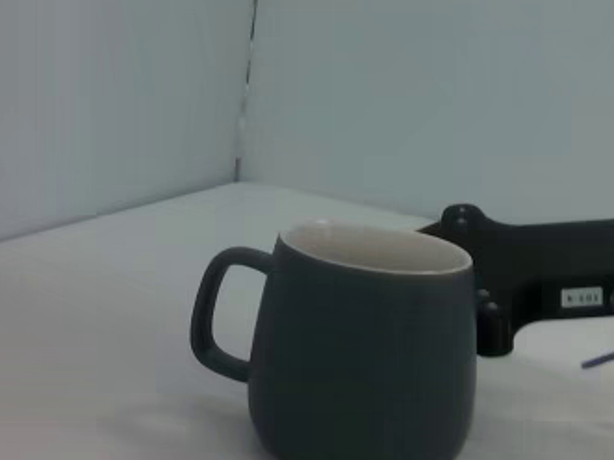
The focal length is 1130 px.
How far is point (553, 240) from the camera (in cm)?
51.1
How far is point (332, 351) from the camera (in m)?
0.443
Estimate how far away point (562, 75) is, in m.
0.870
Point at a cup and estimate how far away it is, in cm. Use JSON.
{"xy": [357, 371], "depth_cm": 43.9}
